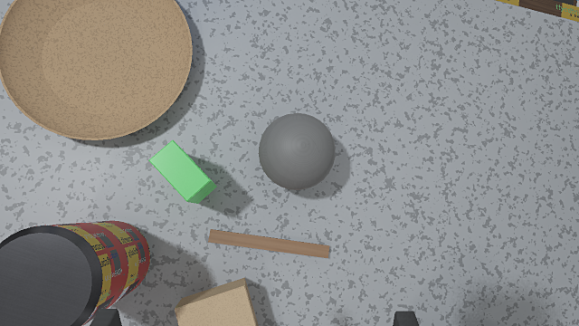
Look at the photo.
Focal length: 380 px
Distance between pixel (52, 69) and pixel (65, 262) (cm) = 21.1 cm
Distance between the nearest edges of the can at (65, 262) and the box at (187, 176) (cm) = 5.2 cm
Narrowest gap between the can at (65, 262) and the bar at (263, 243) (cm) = 5.0 cm
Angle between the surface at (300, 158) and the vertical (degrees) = 70 degrees
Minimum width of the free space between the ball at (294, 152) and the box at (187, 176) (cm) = 4.2 cm
